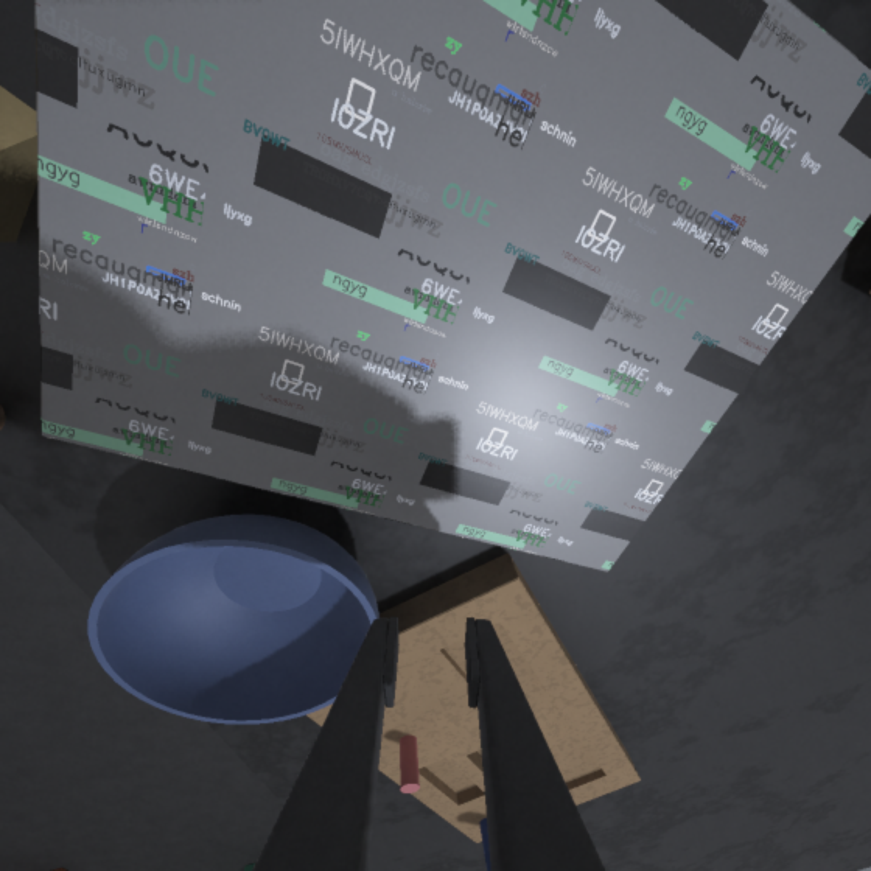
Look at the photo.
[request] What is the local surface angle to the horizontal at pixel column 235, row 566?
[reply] 0 degrees
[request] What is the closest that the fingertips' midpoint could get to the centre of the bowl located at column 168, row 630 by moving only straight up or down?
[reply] 6.3 centimeters
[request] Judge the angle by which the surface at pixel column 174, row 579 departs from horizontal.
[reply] 37 degrees
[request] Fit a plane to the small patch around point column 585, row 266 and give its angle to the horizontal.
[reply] 0 degrees
